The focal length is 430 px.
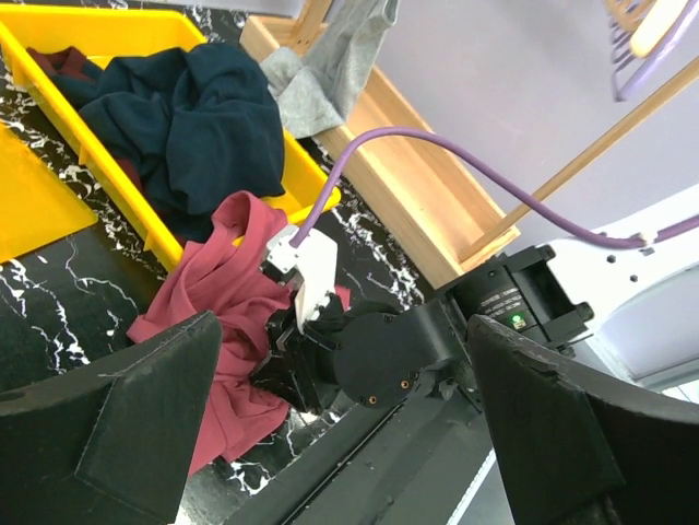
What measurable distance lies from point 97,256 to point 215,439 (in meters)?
0.220

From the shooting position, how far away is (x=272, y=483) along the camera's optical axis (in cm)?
39.4

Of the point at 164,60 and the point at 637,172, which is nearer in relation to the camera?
the point at 164,60

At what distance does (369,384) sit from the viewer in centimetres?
24.9

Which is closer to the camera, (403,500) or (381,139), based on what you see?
(403,500)

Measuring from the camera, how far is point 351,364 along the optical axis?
256mm

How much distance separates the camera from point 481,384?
0.450ft

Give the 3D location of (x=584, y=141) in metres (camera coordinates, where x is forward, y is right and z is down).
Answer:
(0.737, 0.408, -0.218)

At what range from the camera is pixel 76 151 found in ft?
1.507

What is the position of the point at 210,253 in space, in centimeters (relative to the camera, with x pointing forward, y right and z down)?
(41.4, -13.7, -1.3)

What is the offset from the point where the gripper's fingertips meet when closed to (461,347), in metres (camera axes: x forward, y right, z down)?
(0.120, 0.072, 0.032)

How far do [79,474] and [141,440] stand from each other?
0.021 m

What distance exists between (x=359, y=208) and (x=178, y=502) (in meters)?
0.583

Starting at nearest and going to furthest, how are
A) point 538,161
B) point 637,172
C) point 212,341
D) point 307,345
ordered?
point 212,341 → point 307,345 → point 637,172 → point 538,161

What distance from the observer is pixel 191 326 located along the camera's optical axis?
4.85 inches

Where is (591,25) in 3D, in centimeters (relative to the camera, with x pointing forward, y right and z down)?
(67.6, 38.6, -38.6)

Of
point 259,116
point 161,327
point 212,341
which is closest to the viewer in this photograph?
point 212,341

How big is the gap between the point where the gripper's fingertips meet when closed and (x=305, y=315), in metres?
0.184

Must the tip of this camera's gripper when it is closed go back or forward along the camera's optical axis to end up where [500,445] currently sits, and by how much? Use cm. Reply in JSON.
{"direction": "back", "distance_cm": 3.0}

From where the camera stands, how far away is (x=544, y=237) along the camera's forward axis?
2.748 ft

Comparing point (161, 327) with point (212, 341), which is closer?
point (212, 341)

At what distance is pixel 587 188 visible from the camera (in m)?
0.762

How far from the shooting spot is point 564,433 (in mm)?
85

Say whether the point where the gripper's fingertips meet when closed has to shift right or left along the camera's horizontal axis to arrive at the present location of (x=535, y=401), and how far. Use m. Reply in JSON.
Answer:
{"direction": "right", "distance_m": 0.045}

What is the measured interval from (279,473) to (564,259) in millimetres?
312

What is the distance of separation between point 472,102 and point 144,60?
0.603 metres

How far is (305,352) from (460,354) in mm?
124
